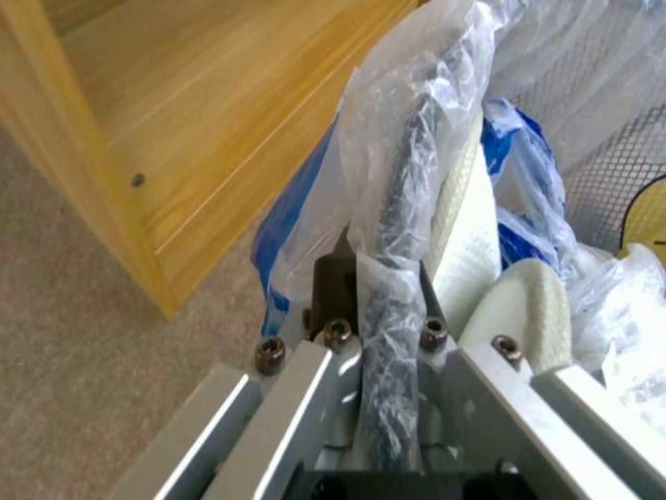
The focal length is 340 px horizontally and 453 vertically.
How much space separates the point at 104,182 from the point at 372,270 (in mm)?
236

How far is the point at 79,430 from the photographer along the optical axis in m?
0.345

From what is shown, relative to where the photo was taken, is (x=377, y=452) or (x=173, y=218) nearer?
(x=377, y=452)

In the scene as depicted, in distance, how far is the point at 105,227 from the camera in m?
0.343

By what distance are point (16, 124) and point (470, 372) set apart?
48.2 cm

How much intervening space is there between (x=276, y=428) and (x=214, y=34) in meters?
0.502

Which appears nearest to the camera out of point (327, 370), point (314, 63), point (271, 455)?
point (271, 455)

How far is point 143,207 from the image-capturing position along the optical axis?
34.6 cm

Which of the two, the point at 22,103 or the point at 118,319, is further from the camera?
the point at 118,319

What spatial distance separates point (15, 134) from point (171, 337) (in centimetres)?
26.8

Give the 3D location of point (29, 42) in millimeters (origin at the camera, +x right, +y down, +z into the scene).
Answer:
(-166, -87, 184)

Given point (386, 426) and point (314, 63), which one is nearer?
point (386, 426)

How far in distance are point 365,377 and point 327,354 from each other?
0.018 metres

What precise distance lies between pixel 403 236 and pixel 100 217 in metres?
0.328

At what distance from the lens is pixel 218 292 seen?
0.422 m

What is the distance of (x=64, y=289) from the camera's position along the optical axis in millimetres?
403

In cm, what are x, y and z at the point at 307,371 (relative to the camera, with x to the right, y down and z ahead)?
(-0.6, 2.2, 8.5)

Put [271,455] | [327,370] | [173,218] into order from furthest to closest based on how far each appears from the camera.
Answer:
[173,218]
[327,370]
[271,455]

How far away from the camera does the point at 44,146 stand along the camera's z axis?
1.044 feet

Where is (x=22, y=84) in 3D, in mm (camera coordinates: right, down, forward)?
(-219, -89, 237)

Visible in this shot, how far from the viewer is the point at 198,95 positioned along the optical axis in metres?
0.422

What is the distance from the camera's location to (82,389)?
361mm

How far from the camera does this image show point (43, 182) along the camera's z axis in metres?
0.460
